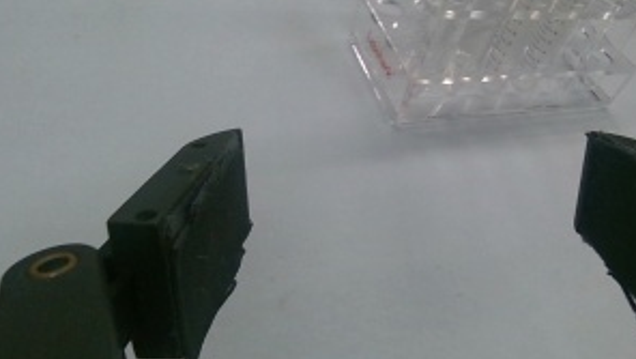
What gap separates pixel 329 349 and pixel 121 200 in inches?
3.96

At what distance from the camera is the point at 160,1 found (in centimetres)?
28.7

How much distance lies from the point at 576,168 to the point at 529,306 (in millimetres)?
98

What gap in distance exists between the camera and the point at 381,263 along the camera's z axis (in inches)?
7.53

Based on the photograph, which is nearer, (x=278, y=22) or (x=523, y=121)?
(x=523, y=121)

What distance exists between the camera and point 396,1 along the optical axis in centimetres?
26.7

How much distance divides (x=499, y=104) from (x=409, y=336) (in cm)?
15.1

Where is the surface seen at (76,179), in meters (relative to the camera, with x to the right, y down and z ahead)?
(-0.097, 0.000, 0.199)

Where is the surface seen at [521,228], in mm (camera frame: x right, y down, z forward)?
(95, 23, 211)

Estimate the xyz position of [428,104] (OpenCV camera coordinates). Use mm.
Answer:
(60, -41, 245)

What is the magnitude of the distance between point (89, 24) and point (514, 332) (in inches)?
10.31

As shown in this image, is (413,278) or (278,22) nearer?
(413,278)

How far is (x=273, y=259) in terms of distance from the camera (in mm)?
186

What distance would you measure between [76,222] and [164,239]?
138 millimetres

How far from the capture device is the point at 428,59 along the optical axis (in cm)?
21.9

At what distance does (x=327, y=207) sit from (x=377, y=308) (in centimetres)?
4.9

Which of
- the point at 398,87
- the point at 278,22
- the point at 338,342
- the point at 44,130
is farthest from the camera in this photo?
the point at 278,22

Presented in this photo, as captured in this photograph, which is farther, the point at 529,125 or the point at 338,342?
the point at 529,125

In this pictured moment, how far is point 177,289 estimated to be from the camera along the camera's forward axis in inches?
2.77

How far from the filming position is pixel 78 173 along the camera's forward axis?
201mm

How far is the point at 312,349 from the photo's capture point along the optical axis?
166mm

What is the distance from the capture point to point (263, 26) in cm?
28.4

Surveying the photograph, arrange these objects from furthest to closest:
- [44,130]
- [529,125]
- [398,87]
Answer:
[529,125] > [398,87] > [44,130]
